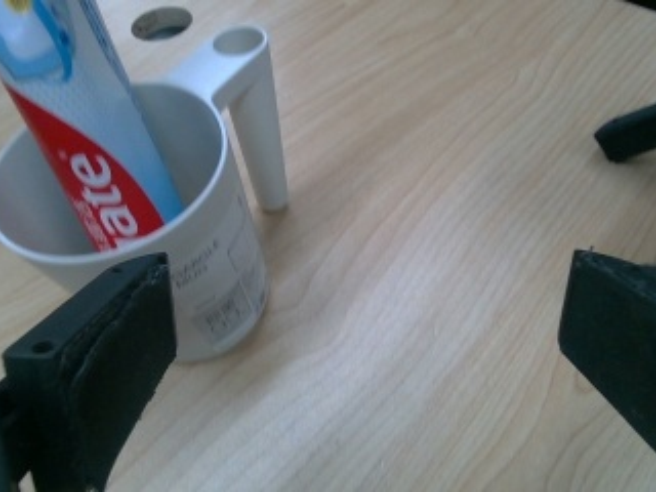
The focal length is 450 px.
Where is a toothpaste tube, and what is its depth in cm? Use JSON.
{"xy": [44, 37], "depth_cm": 10.9}
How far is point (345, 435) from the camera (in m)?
0.181
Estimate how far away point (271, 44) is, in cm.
33.4
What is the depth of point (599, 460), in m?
0.170
